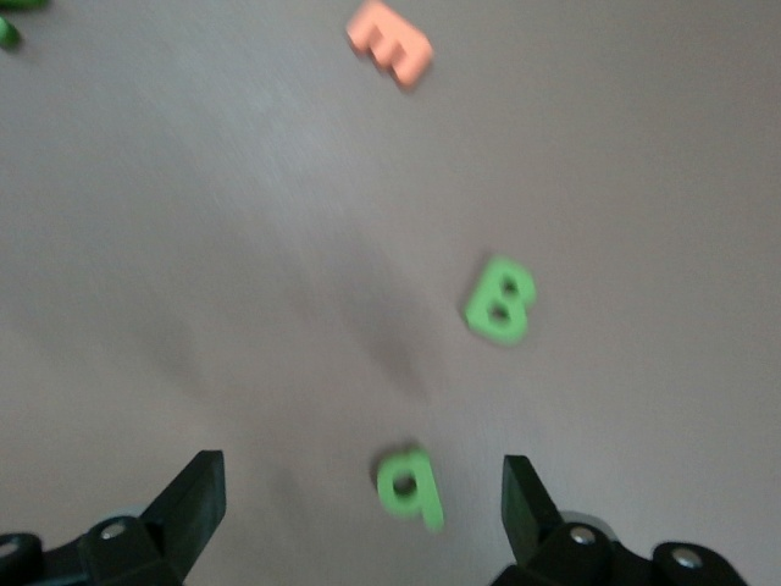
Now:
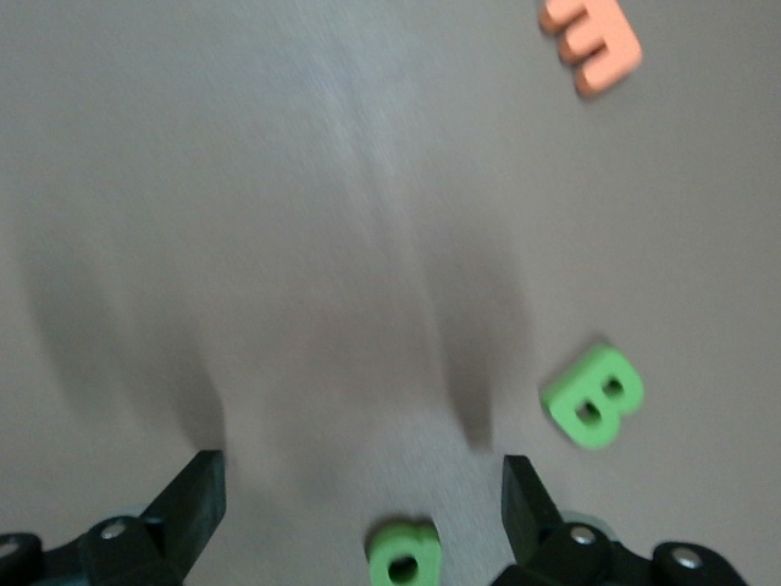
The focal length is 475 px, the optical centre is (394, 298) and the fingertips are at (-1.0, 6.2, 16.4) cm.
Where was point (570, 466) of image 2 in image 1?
[503, 366]
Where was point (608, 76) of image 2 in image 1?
[412, 70]
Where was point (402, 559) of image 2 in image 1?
[401, 480]
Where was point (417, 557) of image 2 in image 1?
[412, 469]
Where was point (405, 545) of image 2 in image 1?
[400, 464]
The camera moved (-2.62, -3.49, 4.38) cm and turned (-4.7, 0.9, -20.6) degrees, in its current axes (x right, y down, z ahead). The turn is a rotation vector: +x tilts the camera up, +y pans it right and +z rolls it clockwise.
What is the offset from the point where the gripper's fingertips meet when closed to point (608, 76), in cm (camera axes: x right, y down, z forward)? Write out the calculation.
In image 1: (412, 70)
Lens distortion: small
Corrected for the turn = (412, 70) rotated by (4.7, -0.9, 20.6) degrees = (495, 42)
Disparity in x = 495 - 608 = -113 px
Pixels from centre = 495 - 394 = 101 px
Depth = (focal length × move right - pixels from centre × move ahead) / disparity = (475 × (-2.62) - 101 × 4.38) / (-113) = (-1244.5 - 442.38) / (-113) = -1686.88 / (-113) = 14.9 cm
Right of the camera = (x - centre x) × depth / focal length = (608 - 394) × 14.9 / 475 = 6.7 cm
Down from the camera = (y - centre y) × depth / focal length = (76 - 298) × 14.9 / 475 = -7.0 cm
From the fingertips = (right, down, depth) - fingertips = (6.7, -7.0, 14.9) - (-1.0, 6.2, 16.4) = (7.7, -13.2, -1.5) cm
Is that point where the fingertips would close? no
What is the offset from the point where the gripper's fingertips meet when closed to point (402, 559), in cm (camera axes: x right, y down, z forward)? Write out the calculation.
In image 1: (401, 480)
Lens distortion: small
Corrected for the turn = (401, 480) rotated by (4.7, -0.9, 20.6) degrees = (338, 427)
Disparity in y = 427 - 559 = -132 px
Pixels from centre = 427 - 298 = 129 px
Depth = (focal length × move down - pixels from centre × move ahead) / disparity = (475 × (-3.49) - 129 × 4.38) / (-132) = (-1657.75 - 565.02) / (-132) = -2222.77 / (-132) = 16.8 cm
Right of the camera ≈ 0.3 cm
Down from the camera ≈ 9.4 cm
From the fingertips = (right, down, depth) - fingertips = (0.3, 9.4, 16.8) - (-1.0, 6.2, 16.4) = (1.3, 3.2, 0.4) cm
Is that point where the fingertips would close? no
